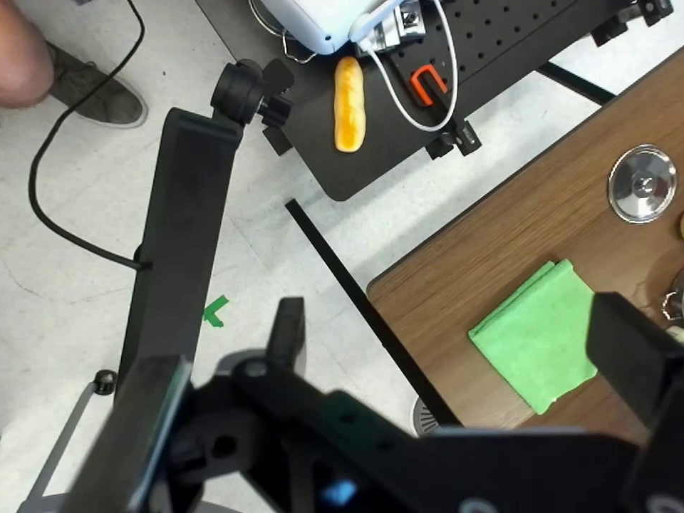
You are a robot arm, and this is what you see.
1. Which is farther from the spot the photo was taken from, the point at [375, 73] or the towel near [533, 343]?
the towel near [533, 343]
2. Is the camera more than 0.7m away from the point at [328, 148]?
no
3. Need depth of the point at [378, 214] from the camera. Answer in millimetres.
about 1326mm
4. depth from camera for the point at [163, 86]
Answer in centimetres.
about 120.0cm
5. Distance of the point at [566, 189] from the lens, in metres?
about 0.638m
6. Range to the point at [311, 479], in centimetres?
about 9.6cm
